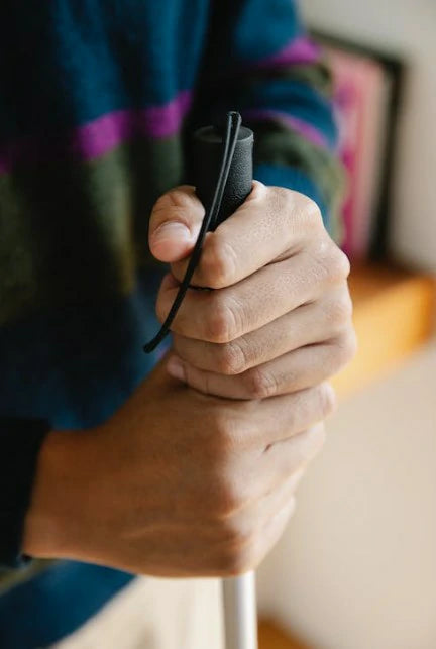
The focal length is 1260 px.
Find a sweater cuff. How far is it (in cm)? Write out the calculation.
Location: (293, 184)
Edges: (259, 164), (329, 214)
Apparent span = √((329 − 259)² + (214 − 164)²) = 86 px
Real span ≈ 6.3 cm
Depth = focal length × real span / apparent span = 1260 × 6.3 / 86 = 92.3 cm
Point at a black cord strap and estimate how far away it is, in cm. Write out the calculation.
Location: (204, 226)
Edges: (149, 351), (240, 117)
Apparent span = √((240 − 149)² + (351 − 117)²) = 251 px
Real span ≈ 13.4 cm
Depth = focal length × real span / apparent span = 1260 × 13.4 / 251 = 67.3 cm
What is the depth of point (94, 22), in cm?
88.8
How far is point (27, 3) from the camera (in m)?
0.850
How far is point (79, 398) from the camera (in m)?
0.955
